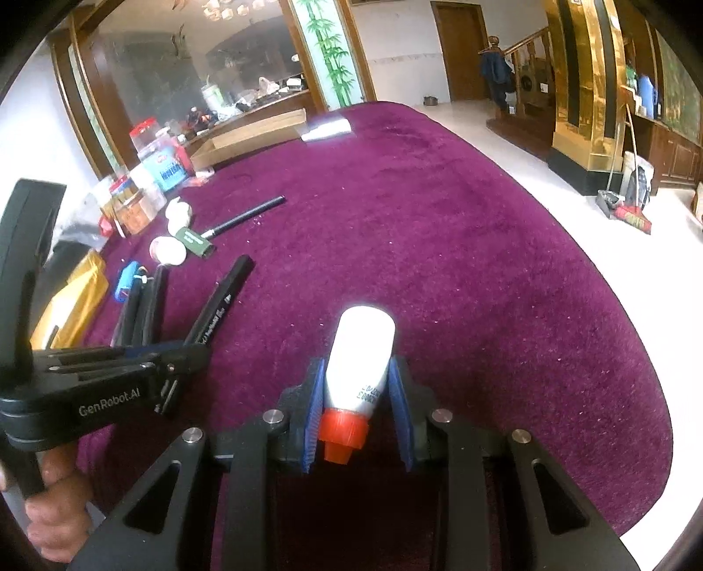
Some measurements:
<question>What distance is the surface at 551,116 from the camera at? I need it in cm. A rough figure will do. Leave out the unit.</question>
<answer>179</answer>
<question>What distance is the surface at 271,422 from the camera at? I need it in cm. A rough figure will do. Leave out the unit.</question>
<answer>7</answer>
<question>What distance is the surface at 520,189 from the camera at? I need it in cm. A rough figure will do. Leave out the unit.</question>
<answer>21</answer>
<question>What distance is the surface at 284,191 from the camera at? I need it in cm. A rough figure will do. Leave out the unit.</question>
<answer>33</answer>
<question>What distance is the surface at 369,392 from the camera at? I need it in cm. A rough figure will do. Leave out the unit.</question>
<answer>11</answer>
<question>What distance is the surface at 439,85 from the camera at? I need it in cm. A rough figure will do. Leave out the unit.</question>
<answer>335</answer>
